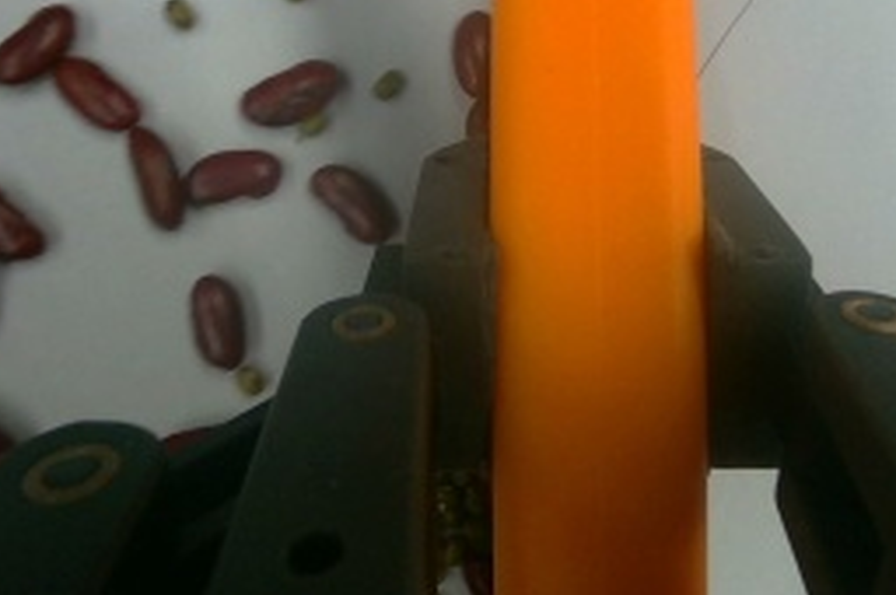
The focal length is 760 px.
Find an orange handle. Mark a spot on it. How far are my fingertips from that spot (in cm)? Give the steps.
Where the fingertips would meet: at (577, 257), depth ≈ 11.2 cm
Orange handle: at (596, 187), depth ≈ 6.5 cm
Forward = object depth − fingertip depth = 6.5 − 11.2 = -4.7 cm
Right of the fingertips ≈ -0.2 cm
Down from the fingertips ≈ -0.9 cm
Straight-line distance = √(forward² + right² + down²) = √((-4.7)² + (-0.2)² + (-0.9)²) = 4.8 cm
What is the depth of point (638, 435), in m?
0.063
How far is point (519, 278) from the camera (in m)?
0.064
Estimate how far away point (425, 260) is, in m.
0.064
